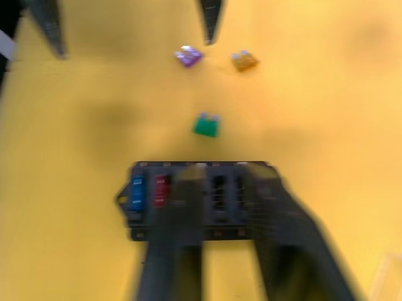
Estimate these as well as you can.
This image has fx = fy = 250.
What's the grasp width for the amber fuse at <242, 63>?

1.8 cm

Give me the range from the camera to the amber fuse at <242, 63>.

20.6 cm

